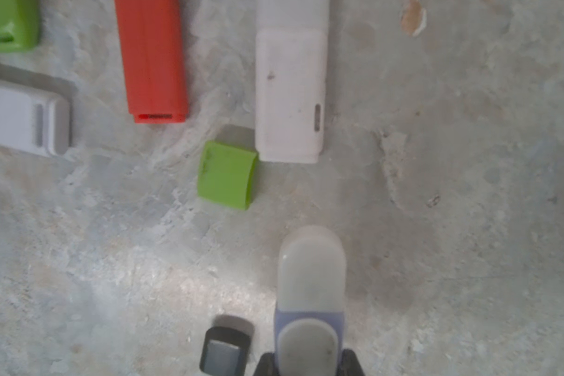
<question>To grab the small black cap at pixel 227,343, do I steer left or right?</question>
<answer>left</answer>
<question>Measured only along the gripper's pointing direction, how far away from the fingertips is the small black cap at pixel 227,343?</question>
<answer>1.9 centimeters</answer>
